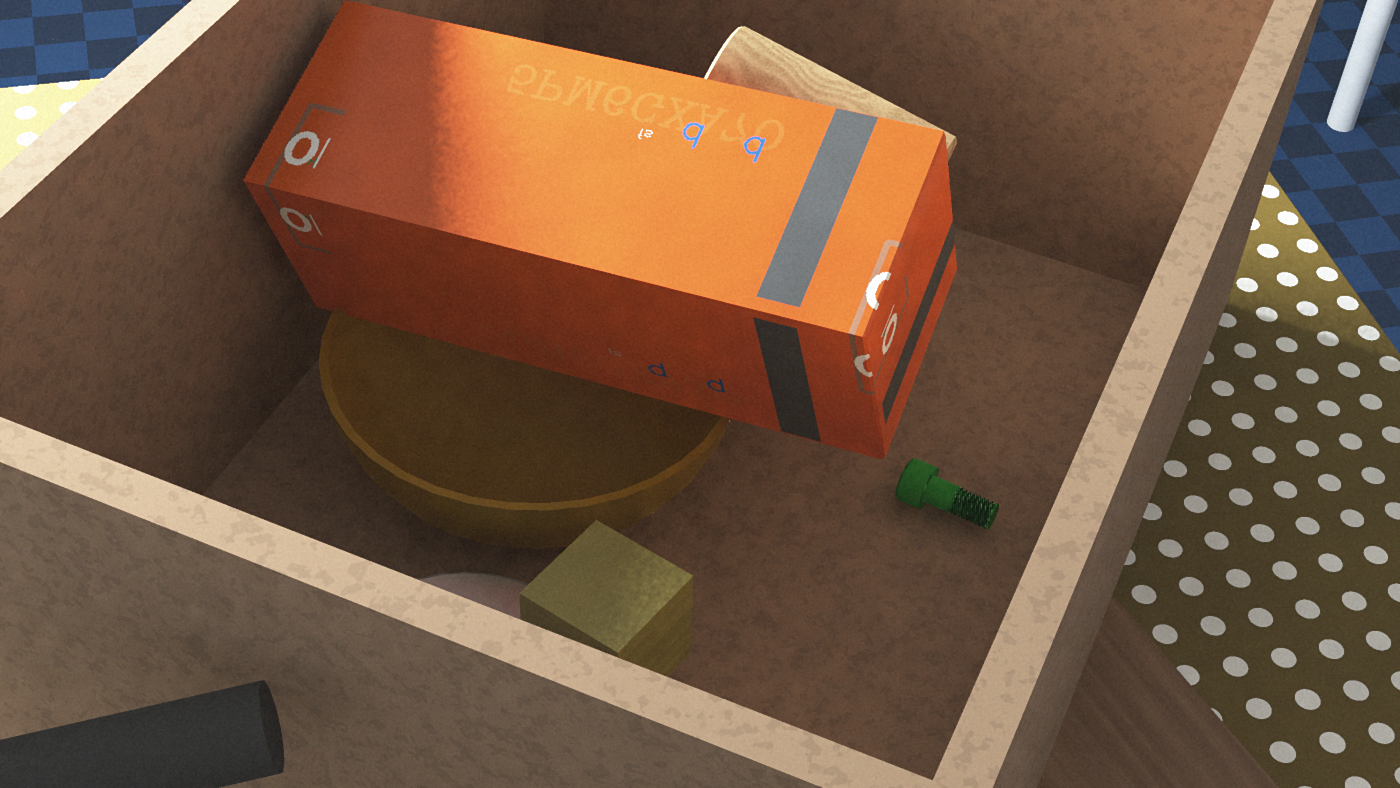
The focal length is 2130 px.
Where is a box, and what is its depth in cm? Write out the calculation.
Location: (615, 222)
Opposite edges: (275, 123), (943, 303)
Size in pixels = √((943 - 275)² + (303 - 123)²) = 692 px
Actual size ≈ 21.2 cm
Distance = focal length × actual size / size in pixels = 2130 × 21.2 / 692 = 65.3 cm
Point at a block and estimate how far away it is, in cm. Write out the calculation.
Location: (615, 600)
Opposite edges: (548, 566), (691, 622)
Size in pixels = √((691 - 548)² + (622 - 566)²) = 154 px
Actual size ≈ 4.5 cm
Distance = focal length × actual size / size in pixels = 2130 × 4.5 / 154 = 62.2 cm
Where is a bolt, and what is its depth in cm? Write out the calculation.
Location: (942, 494)
Opposite edges: (901, 476), (994, 517)
Size in pixels = √((994 - 901)² + (517 - 476)²) = 102 px
Actual size ≈ 3.4 cm
Distance = focal length × actual size / size in pixels = 2130 × 3.4 / 102 = 71.0 cm
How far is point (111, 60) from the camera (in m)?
2.145
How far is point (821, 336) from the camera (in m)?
0.593
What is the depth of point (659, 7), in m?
0.826
